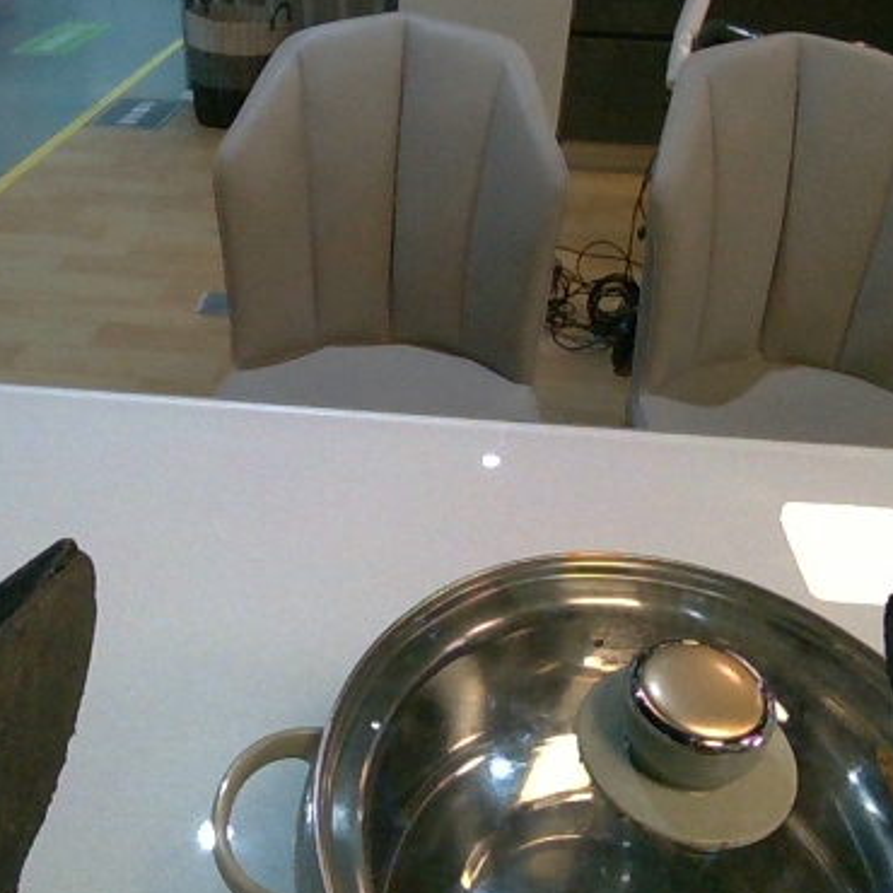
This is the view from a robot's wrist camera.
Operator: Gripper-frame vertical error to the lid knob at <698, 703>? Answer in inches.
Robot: down: 6.7 inches
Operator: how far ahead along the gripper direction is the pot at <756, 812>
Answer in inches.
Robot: 4.4 inches
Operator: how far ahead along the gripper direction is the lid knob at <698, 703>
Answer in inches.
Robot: 5.2 inches
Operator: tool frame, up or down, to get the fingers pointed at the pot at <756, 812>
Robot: down
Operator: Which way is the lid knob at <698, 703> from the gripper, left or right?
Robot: right
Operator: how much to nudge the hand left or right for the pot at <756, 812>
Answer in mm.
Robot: right: 102 millimeters
